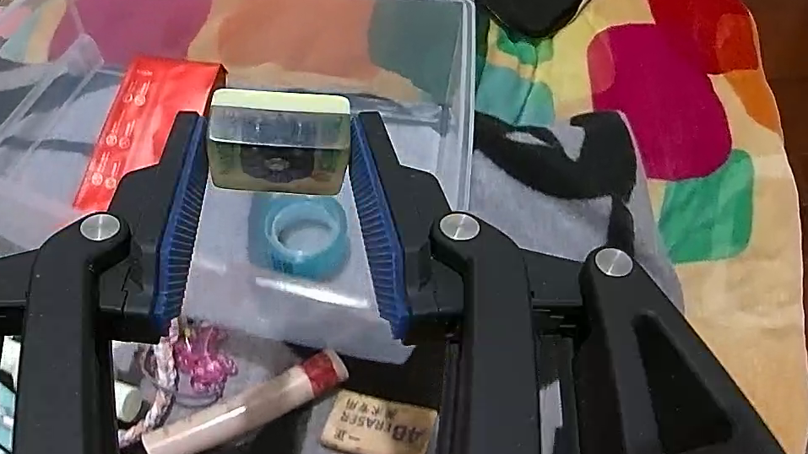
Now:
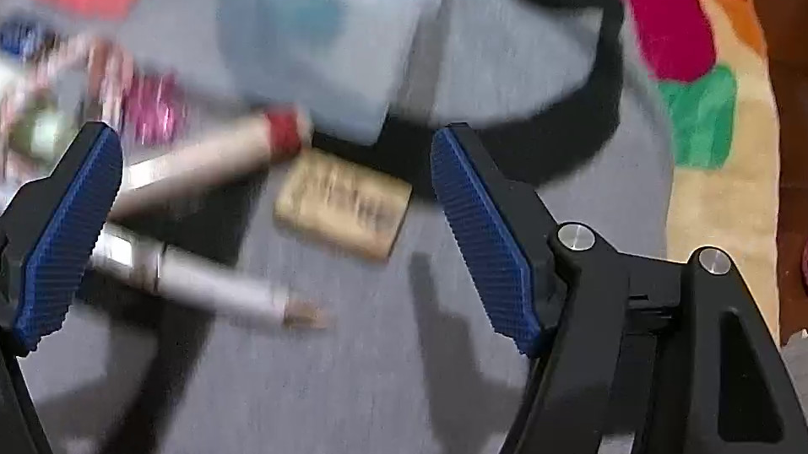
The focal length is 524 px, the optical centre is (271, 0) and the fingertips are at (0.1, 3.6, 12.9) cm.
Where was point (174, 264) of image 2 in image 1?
out of view
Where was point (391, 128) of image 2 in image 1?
[417, 348]
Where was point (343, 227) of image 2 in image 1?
[381, 446]
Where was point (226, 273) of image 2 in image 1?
out of view
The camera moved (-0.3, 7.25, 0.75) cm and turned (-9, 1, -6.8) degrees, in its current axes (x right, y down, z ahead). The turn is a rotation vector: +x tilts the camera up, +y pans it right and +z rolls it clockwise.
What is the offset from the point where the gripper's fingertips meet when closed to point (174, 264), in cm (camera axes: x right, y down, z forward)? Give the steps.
Match in image 1: out of view, so can't triangulate
Depth ≈ 13.7 cm
Right of the camera ≈ -2.8 cm
Down from the camera ≈ 7.7 cm
Offset = (right, down, depth) − fingertips = (-2.8, 7.7, 13.7) − (0.1, 3.6, 12.9) = (-2.9, 4.1, 0.8) cm
Between the fingers? no
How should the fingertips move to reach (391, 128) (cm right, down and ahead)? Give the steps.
Match in image 1: (417, 348)
Lens distortion: too large to triangulate
Depth ≈ 18.7 cm
Right of the camera ≈ 4.5 cm
Down from the camera ≈ 4.8 cm
Offset = (right, down, depth) − fingertips = (4.5, 4.8, 18.7) − (0.1, 3.6, 12.9) = (4.4, 1.2, 5.8) cm
Between the fingers? no
